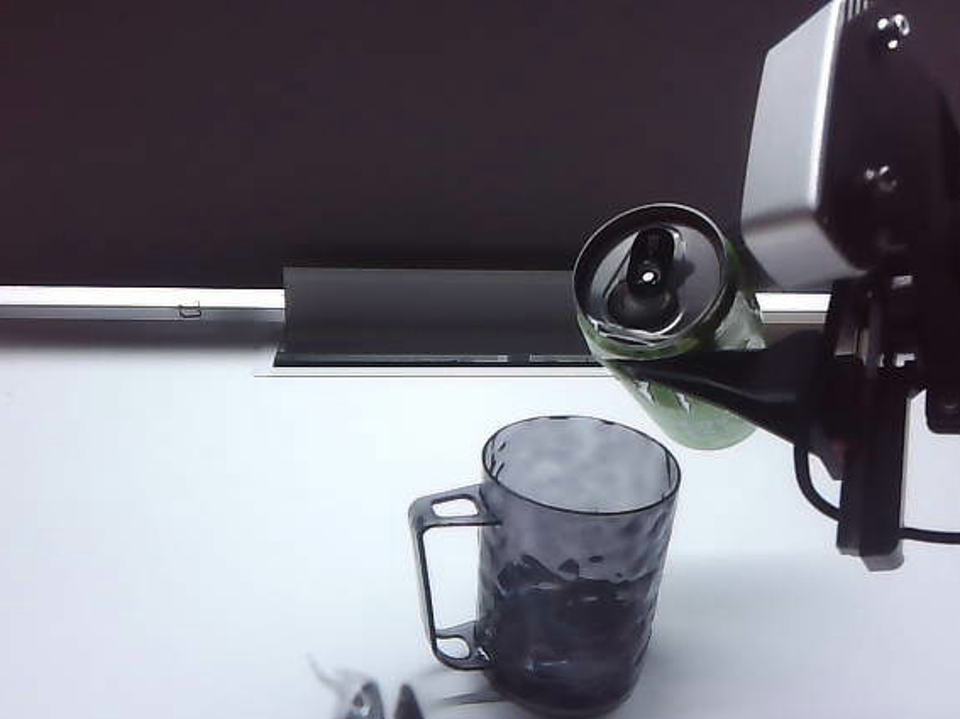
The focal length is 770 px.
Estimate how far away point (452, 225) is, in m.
0.684
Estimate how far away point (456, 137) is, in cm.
65.0
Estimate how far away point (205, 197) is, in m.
0.657
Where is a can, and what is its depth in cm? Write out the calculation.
Position in the image: (659, 279)
Opposite edges: (604, 365), (753, 291)
Span in pixels = sqrt((753 - 604)^2 + (365 - 291)^2) = 166 px
Real span: about 5.5 cm
Distance from the camera = focal length * real span / span in pixels = 770 * 5.5 / 166 = 25.5 cm
